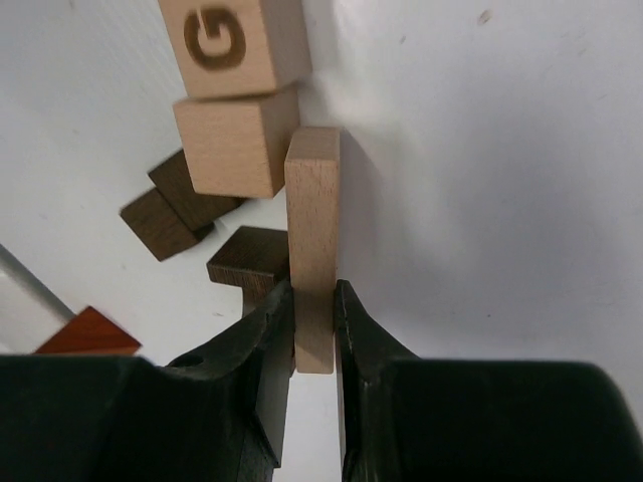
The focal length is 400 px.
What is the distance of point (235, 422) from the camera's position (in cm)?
5.0

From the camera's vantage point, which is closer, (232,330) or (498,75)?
(232,330)

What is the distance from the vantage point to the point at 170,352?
0.829ft

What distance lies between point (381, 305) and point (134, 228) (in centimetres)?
11.7

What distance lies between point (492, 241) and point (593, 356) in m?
0.068

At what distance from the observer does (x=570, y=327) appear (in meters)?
0.156

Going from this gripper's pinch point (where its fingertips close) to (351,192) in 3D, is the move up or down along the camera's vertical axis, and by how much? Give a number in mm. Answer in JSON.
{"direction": "up", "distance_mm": 36}

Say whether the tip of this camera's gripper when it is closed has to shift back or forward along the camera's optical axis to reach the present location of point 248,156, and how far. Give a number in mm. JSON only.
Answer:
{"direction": "back", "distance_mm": 27}

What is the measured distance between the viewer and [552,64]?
111 mm

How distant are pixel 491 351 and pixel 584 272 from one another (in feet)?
0.176

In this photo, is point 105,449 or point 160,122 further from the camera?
point 160,122

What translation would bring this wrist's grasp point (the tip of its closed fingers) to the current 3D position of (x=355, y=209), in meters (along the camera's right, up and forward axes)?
(0.015, 0.030, 0.006)

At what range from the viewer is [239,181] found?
0.421ft

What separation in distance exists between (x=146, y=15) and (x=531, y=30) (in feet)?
0.415

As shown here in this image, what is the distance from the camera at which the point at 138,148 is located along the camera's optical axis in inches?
6.74

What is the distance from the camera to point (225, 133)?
12.0 centimetres

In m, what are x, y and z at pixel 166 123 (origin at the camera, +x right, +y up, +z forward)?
(-0.067, 0.047, 0.160)

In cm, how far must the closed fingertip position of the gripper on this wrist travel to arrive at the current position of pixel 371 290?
3.6

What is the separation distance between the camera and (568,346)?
0.160 meters

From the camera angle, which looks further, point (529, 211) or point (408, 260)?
point (408, 260)

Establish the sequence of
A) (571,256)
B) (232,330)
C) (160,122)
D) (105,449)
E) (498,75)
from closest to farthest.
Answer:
(105,449), (232,330), (498,75), (571,256), (160,122)

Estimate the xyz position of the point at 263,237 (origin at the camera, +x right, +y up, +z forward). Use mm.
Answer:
(-28, 1, 168)

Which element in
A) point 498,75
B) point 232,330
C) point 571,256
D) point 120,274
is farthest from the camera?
point 120,274

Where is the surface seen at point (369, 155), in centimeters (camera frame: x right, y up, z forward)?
(1.4, 3.0, 14.2)

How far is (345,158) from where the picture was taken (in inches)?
5.72

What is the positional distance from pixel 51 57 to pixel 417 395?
0.196 metres

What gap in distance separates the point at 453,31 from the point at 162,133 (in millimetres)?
118
